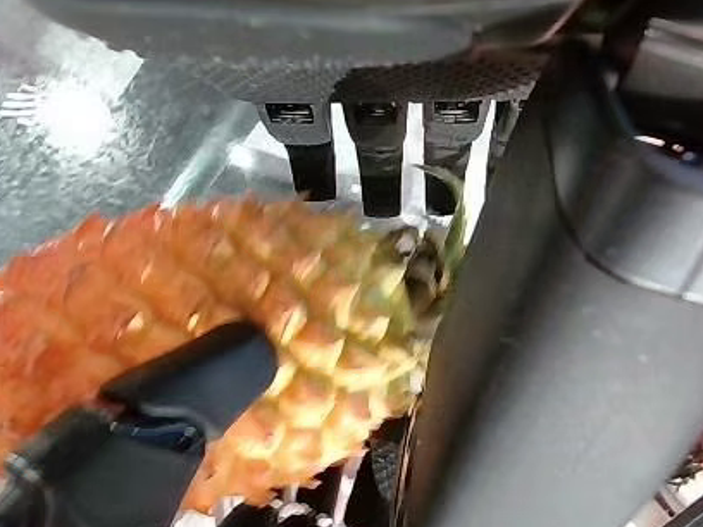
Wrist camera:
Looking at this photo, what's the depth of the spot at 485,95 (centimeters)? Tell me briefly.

From where the picture was taken, the spot at 485,95 is about 9.9cm away.

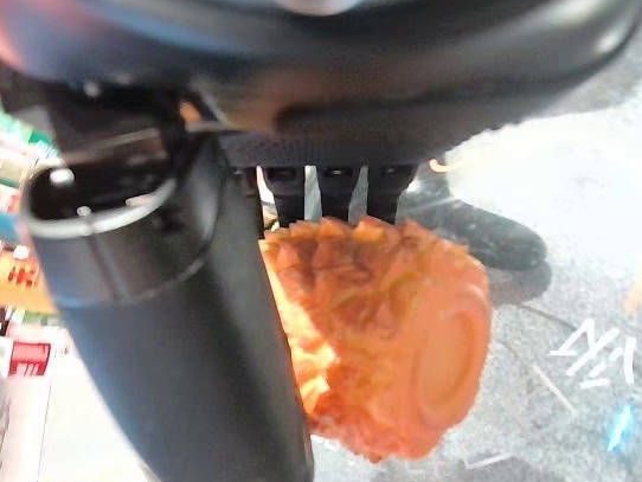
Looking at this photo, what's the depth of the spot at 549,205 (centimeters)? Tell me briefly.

From where the picture was taken, the spot at 549,205 is about 19.3cm away.

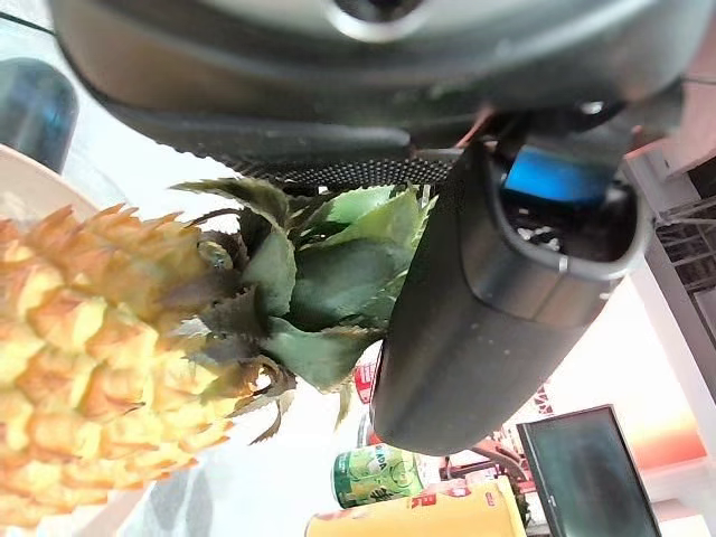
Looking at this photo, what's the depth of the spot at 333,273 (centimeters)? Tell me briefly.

From where the picture was taken, the spot at 333,273 is about 8.9cm away.

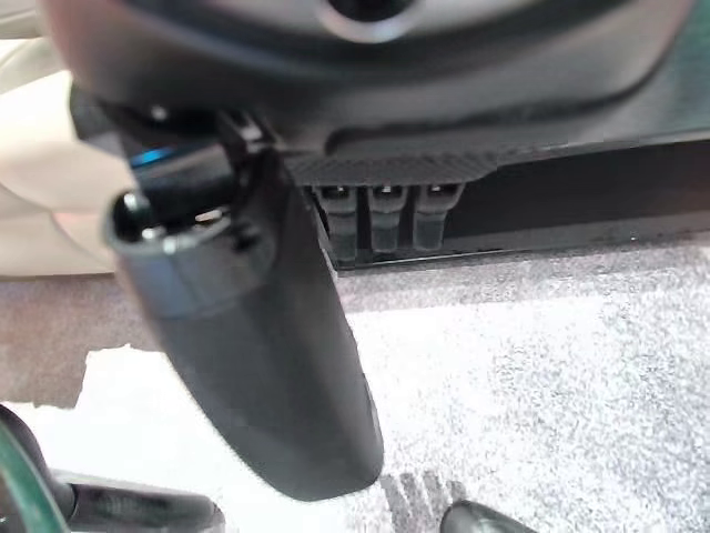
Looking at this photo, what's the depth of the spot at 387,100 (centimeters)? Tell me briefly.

From where the picture was taken, the spot at 387,100 is about 4.9cm away.

